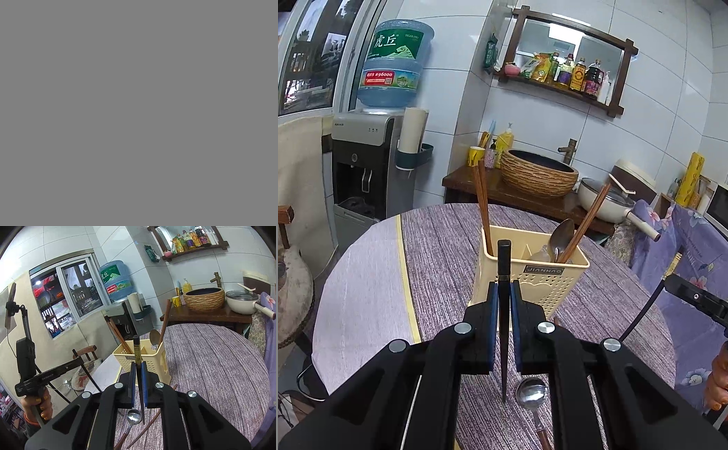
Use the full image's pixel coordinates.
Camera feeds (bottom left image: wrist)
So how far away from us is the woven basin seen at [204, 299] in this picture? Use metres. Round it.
Along the camera's viewing axis, the woven basin seen at [204, 299] is 0.59m out.
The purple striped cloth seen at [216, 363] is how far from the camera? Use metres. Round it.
The depth at the purple striped cloth seen at [216, 363] is 0.29m.
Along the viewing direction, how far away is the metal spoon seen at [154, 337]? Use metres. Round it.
The distance from the camera to the metal spoon seen at [154, 337] is 0.28m.
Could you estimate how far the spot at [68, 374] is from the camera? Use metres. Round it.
Relative to the camera, the spot at [68, 374] sits at a depth of 0.87m.
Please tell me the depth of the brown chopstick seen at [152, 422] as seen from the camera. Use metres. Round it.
The range from the camera to the brown chopstick seen at [152, 422] is 0.21m.
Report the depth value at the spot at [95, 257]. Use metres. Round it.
In camera coordinates, the spot at [95, 257] has a depth of 0.92m.
